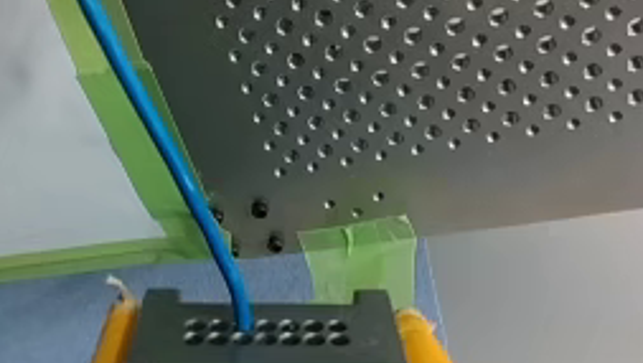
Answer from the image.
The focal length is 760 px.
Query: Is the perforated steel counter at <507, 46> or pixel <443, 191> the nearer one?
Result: It's the perforated steel counter at <507, 46>.
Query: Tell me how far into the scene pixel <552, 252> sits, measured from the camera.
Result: 67.5cm.
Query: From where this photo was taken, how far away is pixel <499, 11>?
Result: It's about 38.2cm away.
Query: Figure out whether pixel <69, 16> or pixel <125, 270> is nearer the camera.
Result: Pixel <69, 16> is the nearer one.
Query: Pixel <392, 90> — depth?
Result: Its depth is about 40.8cm.
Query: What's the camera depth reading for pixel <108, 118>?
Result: It's roughly 43.3cm from the lens.
